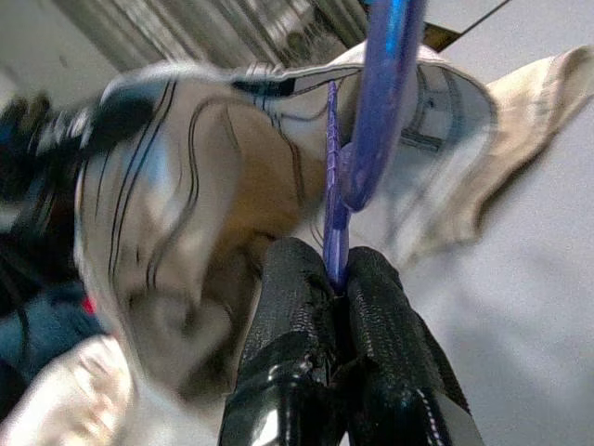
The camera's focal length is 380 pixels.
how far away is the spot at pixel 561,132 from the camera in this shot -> 0.270 metres.
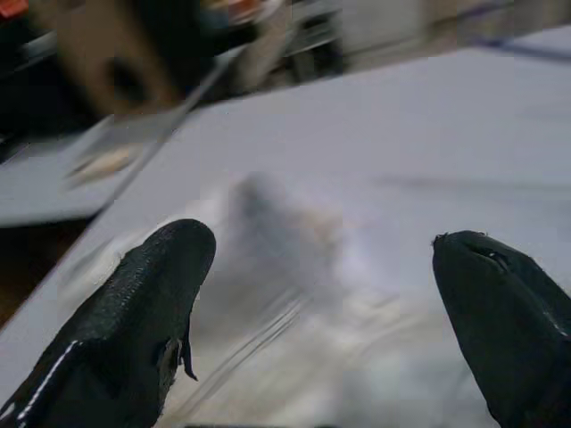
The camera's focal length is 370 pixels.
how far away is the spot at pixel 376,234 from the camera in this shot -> 0.344 metres.
